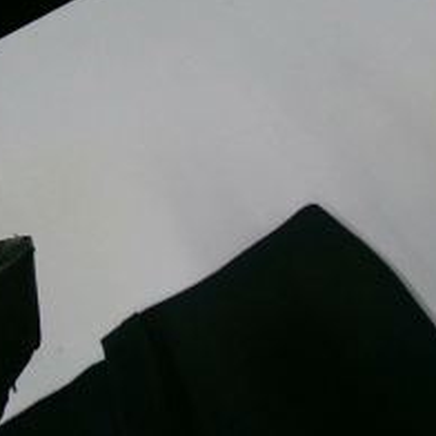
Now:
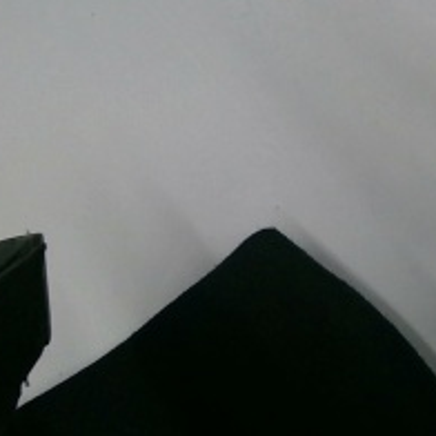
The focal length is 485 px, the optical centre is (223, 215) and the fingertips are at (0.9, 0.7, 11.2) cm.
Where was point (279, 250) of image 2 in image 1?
[318, 219]
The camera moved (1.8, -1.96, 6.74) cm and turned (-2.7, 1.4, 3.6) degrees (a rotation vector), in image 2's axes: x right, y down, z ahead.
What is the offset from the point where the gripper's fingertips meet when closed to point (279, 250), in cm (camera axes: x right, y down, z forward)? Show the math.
Match in image 1: (318, 219)
Lens distortion: small
With the camera's turn undone = (318, 219) rotated by (2.7, -1.4, -3.6) degrees = (305, 191)
Parallax in y = 191 - 250 = -59 px
Pixels from centre = 191 - 215 = -24 px
Depth = (focal length * move down - pixels from centre * move ahead) / parallax = (485 * (-1.96) - (-24) * 6.74) / (-59) = (-950.6 - (-161.76)) / (-59) = -788.84 / (-59) = 13.4 cm
Right of the camera = (x - centre x) * depth / focal length = (279 - 223) * 13.4 / 485 = 1.5 cm
Down from the camera = (y - centre y) * depth / focal length = (250 - 215) * 13.4 / 485 = 1.0 cm
From the fingertips = (right, down, depth) - fingertips = (1.5, 1.0, 13.4) - (0.9, 0.7, 11.2) = (0.6, 0.3, 2.2) cm
Between the fingers? no
